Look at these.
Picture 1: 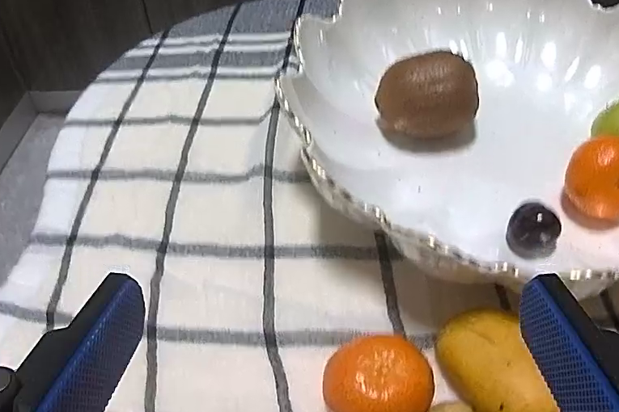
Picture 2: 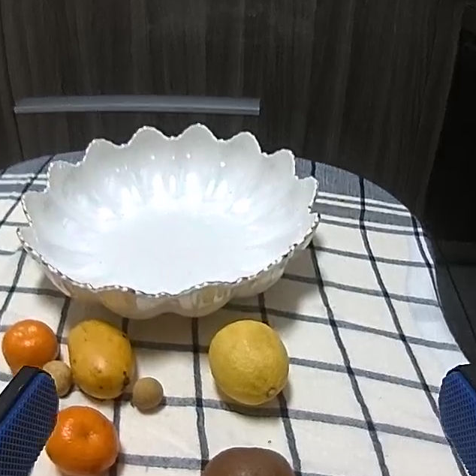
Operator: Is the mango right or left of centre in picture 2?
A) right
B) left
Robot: B)
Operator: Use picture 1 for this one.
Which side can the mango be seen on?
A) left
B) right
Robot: B)
